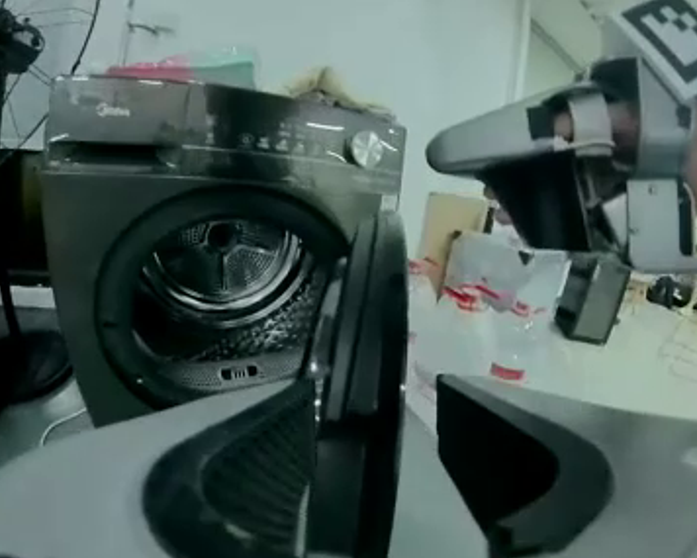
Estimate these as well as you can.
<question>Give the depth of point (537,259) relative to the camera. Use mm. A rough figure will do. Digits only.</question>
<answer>1289</answer>
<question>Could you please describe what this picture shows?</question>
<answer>A dark front-loading laundry machine stands with its round door open, seen between two gripper jaws, with another gripper-like device at the upper right and boxes and packaging in the background.</answer>
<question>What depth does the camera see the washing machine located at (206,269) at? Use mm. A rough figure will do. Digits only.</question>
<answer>907</answer>
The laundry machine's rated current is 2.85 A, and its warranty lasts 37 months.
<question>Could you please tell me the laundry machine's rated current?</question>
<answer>It is 2.85 A.</answer>
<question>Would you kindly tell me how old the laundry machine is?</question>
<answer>Sorry, the photo can't show its age.</answer>
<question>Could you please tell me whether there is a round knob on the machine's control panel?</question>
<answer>Yes, there is.</answer>
